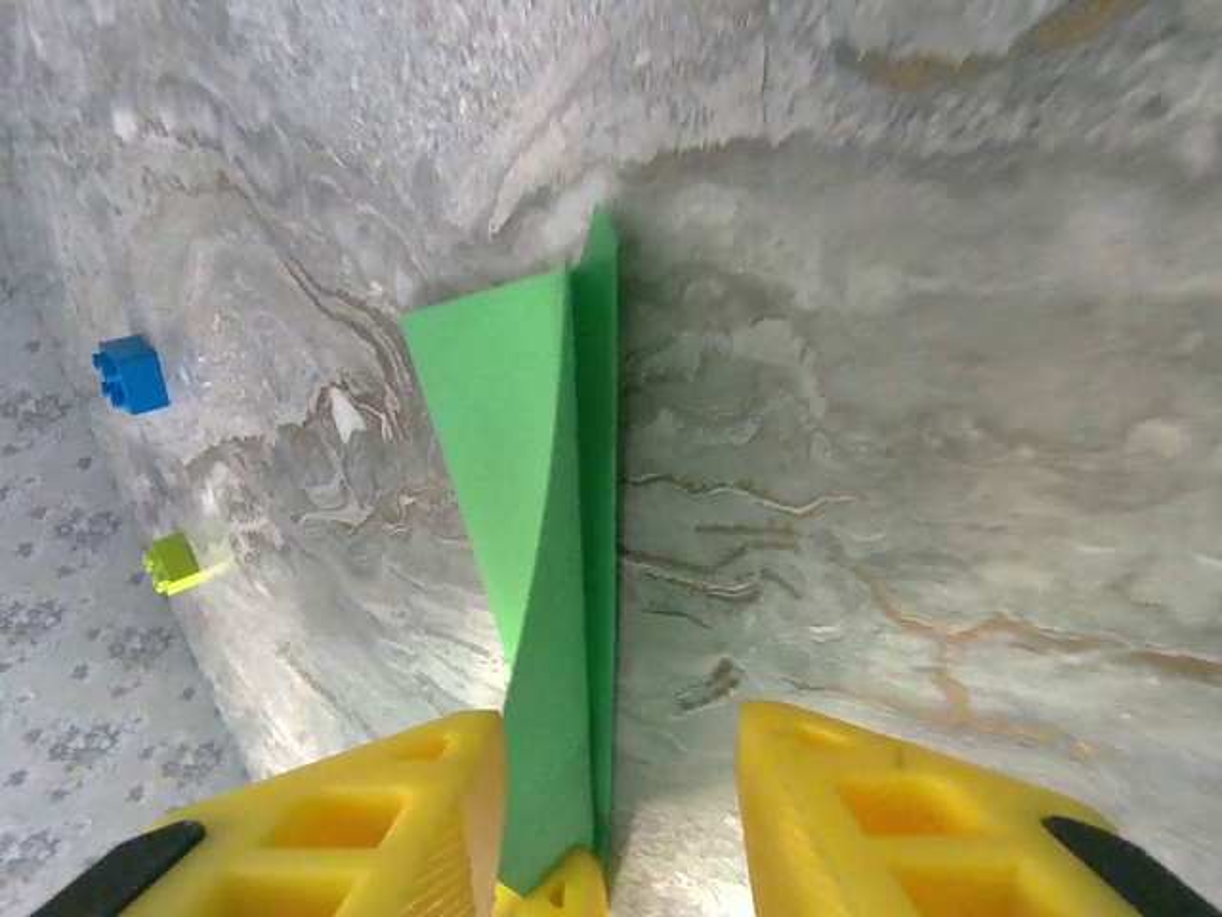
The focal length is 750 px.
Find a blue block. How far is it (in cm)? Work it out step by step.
Location: (125, 362)
Edges: (118, 339), (142, 412)
Size in pixels = sqrt((142 - 118)^2 + (412 - 339)^2) = 77 px
Physical size ≈ 4.1 cm
Depth = focal length * physical size / size in pixels = 750 * 4.1 / 77 = 39.9 cm
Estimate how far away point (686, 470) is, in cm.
13.6
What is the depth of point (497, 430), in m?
0.173
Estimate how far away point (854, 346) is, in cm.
10.4
